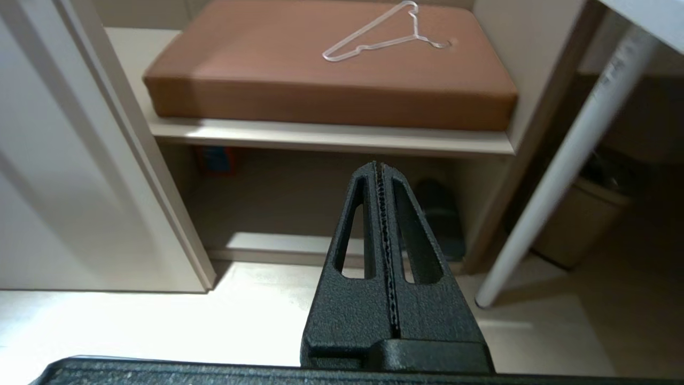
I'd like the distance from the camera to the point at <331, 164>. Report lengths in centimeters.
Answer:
The camera is 109.7 cm from the point at <331, 164>.
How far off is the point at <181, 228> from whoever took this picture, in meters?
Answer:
It's about 0.698 m away.
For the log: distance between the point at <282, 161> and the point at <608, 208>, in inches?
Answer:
Around 34.4 in.
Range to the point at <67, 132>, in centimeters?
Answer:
It's roughly 52.2 cm from the lens.
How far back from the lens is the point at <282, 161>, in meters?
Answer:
1.104 m or so.
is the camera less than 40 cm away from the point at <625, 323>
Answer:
No
